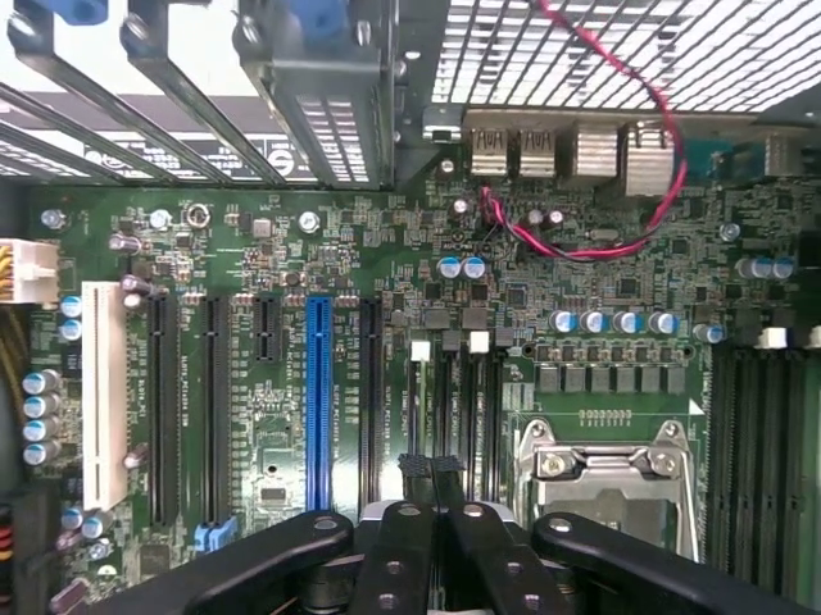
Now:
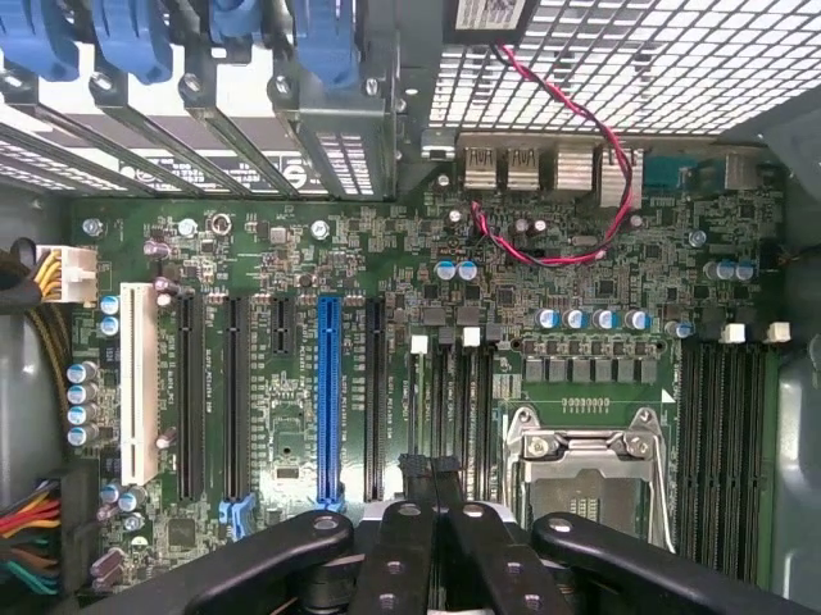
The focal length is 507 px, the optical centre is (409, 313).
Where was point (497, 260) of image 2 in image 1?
[507, 256]
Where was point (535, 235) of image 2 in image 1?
[550, 228]
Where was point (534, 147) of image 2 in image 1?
[550, 129]
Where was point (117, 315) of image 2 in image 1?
[79, 318]
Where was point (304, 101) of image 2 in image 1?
[279, 51]
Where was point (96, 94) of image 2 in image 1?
[17, 41]
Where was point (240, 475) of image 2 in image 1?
[219, 497]
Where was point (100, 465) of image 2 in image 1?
[62, 486]
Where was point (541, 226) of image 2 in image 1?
[558, 217]
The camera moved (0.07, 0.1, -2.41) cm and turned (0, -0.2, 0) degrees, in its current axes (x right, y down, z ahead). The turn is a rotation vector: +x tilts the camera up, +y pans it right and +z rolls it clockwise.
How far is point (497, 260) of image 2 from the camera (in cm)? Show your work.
In image 1: (507, 256)
Lens distortion: small
Without the rotation = (507, 256) rotated by (0, 0.2, 0) degrees = (509, 256)
Disparity in x = 509 - 497 = 12 px
Pixels from centre = 509 - 409 = 100 px
Depth = (focal length * move right - pixels from centre * move ahead) / disparity = (507 * 0.07 - 100 * (-2.41)) / 12 = (35.49 - (-241)) / 12 = 276.49 / 12 = 23.0 cm
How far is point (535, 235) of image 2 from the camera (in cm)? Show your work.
In image 1: (550, 228)
Lens distortion: small
Without the rotation = (550, 228) rotated by (0, 0.2, 0) degrees = (552, 228)
Disparity in x = 552 - 535 = 17 px
Pixels from centre = 552 - 409 = 143 px
Depth = (focal length * move right - pixels from centre * move ahead) / disparity = (507 * 0.07 - 143 * (-2.41)) / 17 = (35.49 - (-344.63)) / 17 = 380.12 / 17 = 22.4 cm
